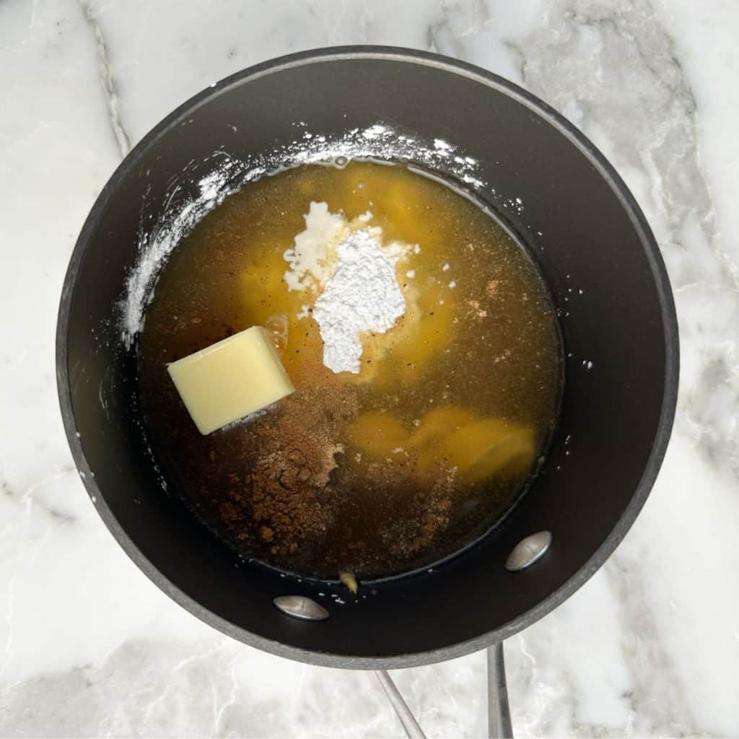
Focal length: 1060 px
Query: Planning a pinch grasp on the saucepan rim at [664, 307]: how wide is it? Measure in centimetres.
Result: 20.0
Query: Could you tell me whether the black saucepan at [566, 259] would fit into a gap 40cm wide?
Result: Yep.
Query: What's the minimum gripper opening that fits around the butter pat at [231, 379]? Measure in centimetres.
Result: 3.7
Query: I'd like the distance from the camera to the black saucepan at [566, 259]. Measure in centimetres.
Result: 39.9
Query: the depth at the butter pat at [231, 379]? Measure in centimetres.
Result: 37.7
